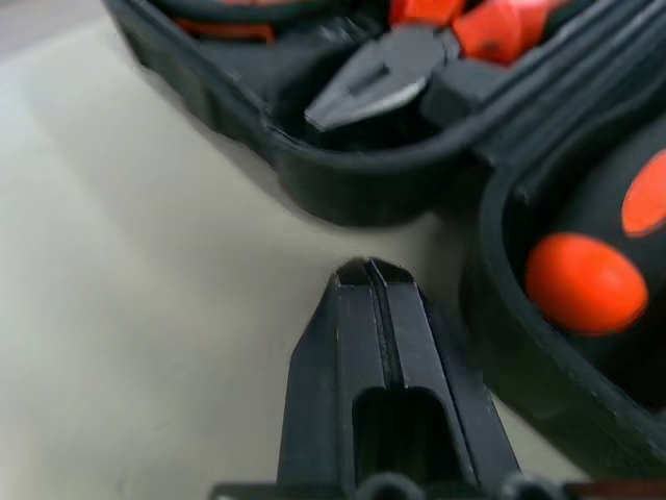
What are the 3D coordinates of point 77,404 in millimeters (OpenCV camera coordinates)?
(-54, 33, 86)

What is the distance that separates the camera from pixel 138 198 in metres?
0.115

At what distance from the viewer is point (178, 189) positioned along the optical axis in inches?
4.58

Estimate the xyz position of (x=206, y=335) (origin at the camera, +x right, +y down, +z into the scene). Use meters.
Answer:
(-0.028, 0.019, 0.093)

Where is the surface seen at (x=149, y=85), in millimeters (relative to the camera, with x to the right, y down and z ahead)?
(-64, -58, 142)

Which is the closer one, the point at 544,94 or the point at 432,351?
the point at 432,351

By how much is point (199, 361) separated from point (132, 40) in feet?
0.349

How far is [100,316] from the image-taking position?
0.317ft

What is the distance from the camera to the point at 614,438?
0.063 metres

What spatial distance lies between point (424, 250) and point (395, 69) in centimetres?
4.8

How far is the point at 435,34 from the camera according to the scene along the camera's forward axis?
115 mm

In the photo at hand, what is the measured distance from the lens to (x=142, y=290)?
100 mm

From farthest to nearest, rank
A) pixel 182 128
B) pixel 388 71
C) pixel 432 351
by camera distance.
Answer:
pixel 182 128 → pixel 388 71 → pixel 432 351

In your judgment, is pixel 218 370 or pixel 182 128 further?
pixel 182 128

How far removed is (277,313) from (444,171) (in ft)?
0.163

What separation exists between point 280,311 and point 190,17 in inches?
3.55

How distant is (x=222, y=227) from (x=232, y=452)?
5.5 centimetres

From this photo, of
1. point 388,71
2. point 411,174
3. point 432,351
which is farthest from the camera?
point 388,71

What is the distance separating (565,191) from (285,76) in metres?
0.075

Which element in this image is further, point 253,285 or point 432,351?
point 253,285

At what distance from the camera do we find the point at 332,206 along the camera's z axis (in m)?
0.100

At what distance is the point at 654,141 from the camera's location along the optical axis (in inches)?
3.75

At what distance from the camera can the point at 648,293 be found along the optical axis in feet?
0.268
